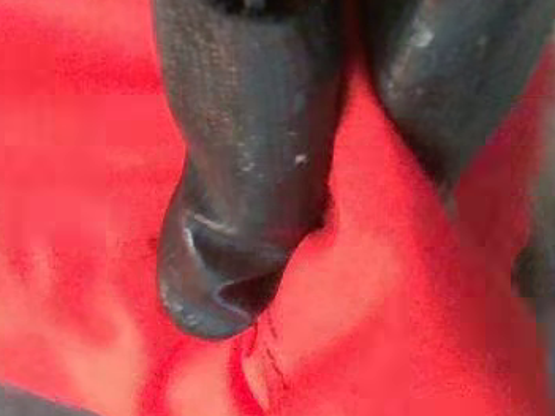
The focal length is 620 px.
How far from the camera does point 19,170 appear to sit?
0.103 metres

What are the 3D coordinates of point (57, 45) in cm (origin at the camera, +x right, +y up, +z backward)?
(-3.6, 2.6, -10.3)

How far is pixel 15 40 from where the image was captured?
10.5 centimetres

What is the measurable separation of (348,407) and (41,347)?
0.065m

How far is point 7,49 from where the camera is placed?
0.347ft

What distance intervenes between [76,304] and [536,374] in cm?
7.3

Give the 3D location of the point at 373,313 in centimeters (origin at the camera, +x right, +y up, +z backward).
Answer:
(1.0, -1.1, -6.4)

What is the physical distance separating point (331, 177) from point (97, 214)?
56mm

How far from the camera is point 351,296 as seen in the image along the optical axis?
64 millimetres

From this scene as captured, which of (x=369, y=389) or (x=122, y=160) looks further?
(x=122, y=160)

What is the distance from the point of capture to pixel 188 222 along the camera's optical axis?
0.073m

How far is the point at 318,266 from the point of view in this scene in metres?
0.065

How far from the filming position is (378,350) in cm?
6.8

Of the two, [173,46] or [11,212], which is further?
[11,212]

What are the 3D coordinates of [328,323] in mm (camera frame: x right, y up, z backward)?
(6, -13, -69)

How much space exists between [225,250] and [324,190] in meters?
0.016

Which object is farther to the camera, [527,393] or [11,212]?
[11,212]

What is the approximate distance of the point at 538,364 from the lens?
0.071 metres

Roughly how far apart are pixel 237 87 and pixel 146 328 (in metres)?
0.060

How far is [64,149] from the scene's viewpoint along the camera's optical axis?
104 millimetres

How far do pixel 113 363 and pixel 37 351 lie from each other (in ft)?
0.060
